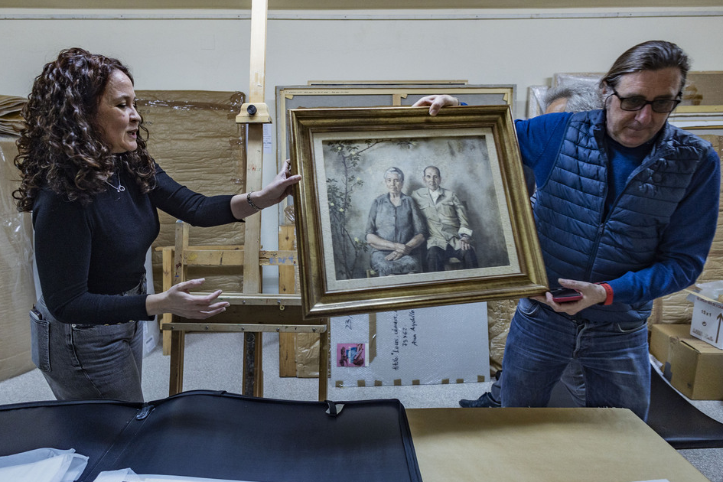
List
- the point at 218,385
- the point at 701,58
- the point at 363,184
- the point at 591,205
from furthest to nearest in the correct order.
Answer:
the point at 701,58 → the point at 218,385 → the point at 591,205 → the point at 363,184

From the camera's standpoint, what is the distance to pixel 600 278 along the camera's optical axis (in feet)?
4.00

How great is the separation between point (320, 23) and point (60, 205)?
2391 mm

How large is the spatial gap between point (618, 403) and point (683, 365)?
1637 millimetres

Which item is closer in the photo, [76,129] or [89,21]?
[76,129]

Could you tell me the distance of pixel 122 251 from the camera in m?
1.11

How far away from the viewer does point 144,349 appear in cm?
292

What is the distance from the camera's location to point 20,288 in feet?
8.35

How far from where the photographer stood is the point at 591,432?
991mm

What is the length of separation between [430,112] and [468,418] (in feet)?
2.18

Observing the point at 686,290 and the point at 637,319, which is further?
the point at 686,290

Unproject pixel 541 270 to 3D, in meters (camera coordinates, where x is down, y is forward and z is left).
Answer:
(0.06, 1.02, -0.39)

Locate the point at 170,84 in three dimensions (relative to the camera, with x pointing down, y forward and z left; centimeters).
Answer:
(-101, 302, 123)

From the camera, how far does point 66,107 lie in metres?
1.05

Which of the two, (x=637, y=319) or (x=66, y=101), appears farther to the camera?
(x=637, y=319)

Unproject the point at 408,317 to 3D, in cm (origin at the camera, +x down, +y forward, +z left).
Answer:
(44, 271, -27)

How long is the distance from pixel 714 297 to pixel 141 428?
9.21ft

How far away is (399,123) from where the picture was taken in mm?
1011

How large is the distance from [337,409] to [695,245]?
0.95 meters

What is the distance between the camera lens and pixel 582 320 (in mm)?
1293

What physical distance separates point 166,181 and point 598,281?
119 cm

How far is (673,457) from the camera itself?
910 mm

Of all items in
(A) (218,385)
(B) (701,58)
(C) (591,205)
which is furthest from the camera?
(B) (701,58)
